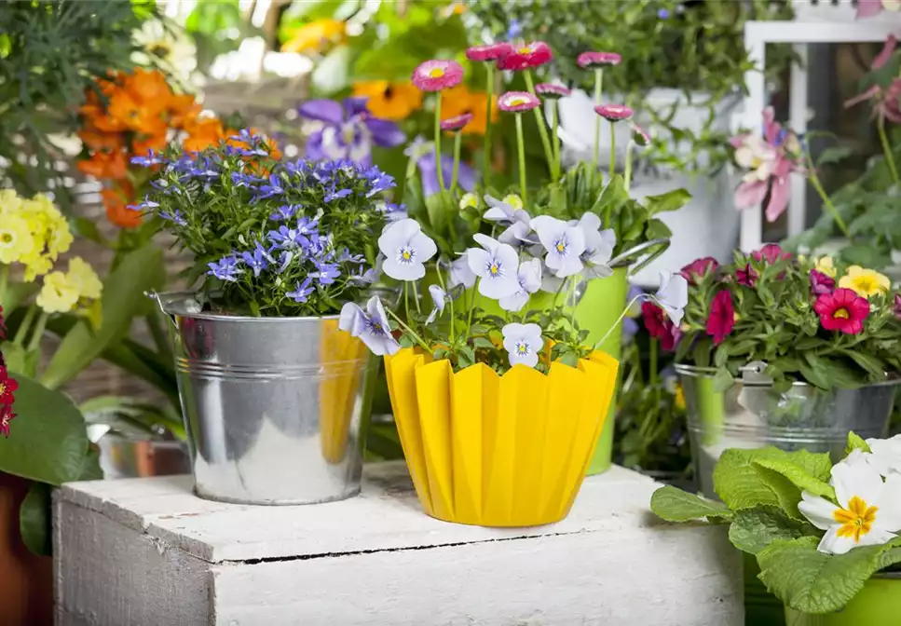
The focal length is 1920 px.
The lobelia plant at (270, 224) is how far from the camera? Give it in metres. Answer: 1.181 m.
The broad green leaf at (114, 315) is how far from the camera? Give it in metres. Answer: 1.437 m.
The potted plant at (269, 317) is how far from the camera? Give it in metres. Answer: 1.158 m.
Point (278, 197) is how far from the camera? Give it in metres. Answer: 1.194 m.
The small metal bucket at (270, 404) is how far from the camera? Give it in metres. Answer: 1.165 m.
